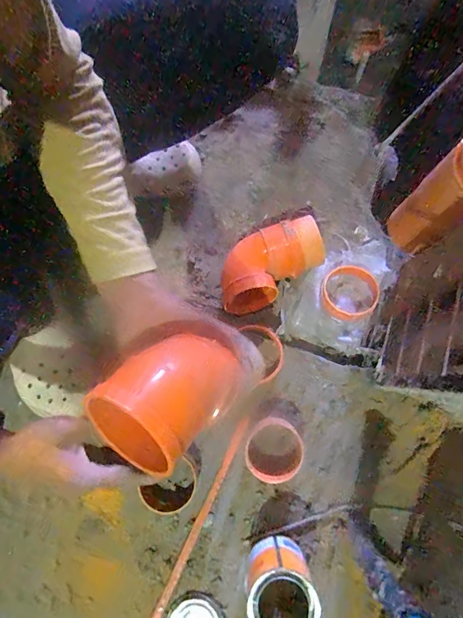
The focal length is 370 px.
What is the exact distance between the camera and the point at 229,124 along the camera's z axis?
0.69 meters

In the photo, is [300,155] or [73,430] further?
[300,155]

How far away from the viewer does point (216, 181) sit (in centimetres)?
67.9

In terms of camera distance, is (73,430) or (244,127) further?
(244,127)

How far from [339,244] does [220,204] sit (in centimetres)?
22.4

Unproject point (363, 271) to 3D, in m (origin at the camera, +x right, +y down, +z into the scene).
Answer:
(0.219, -0.063, 0.611)

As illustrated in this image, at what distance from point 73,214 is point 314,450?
46.0 cm

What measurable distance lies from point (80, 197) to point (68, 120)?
0.218 ft

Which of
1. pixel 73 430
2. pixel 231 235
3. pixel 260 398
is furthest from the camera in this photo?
pixel 231 235

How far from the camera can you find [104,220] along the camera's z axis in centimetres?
34.3

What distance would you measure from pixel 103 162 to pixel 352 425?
1.601 feet

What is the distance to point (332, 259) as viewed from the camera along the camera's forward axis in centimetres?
63.5

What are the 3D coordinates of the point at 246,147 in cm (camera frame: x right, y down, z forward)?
(2.9, -30.3, 69.1)

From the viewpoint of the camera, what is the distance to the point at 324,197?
0.66 m

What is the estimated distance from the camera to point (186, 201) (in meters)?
0.65

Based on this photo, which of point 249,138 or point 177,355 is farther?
point 249,138

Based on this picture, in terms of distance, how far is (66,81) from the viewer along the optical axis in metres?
0.32

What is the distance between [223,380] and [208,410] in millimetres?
35

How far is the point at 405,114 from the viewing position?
662mm

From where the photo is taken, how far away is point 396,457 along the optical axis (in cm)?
54.6

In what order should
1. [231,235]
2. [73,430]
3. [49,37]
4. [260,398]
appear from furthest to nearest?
[231,235]
[260,398]
[73,430]
[49,37]

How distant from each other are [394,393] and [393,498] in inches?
6.01

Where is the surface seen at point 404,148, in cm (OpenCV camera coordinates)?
(33.7, -31.2, 71.4)
